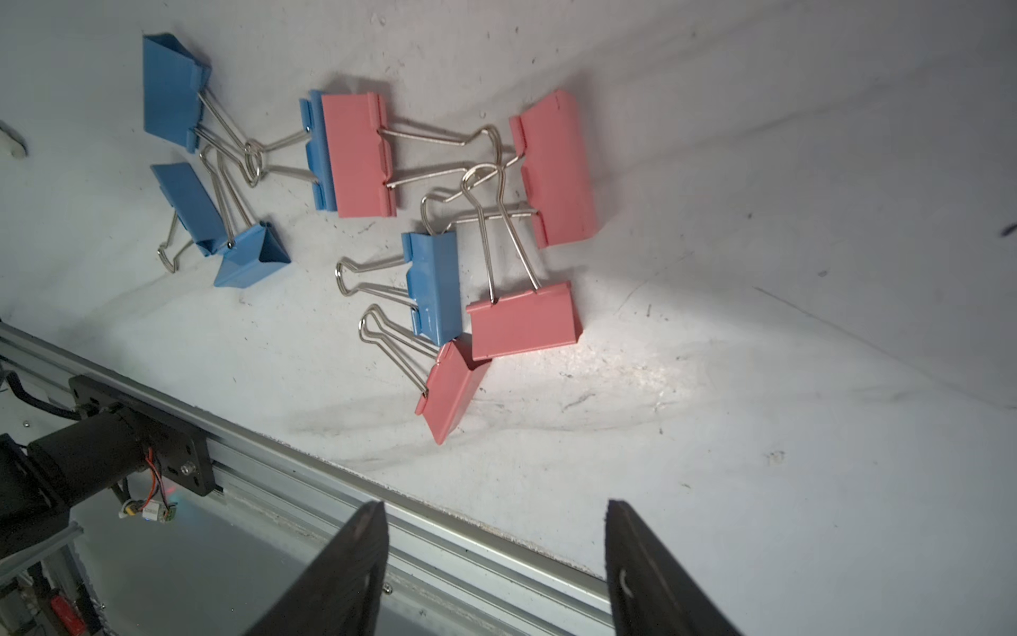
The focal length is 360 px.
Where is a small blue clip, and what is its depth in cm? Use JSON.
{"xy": [175, 80], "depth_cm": 19.2}
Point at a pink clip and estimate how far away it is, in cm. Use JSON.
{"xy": [545, 129], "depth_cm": 13.2}
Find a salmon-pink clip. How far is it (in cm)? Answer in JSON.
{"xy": [450, 385], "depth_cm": 18.5}
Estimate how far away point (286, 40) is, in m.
0.174
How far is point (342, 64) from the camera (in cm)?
16.6
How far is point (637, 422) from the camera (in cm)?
16.5
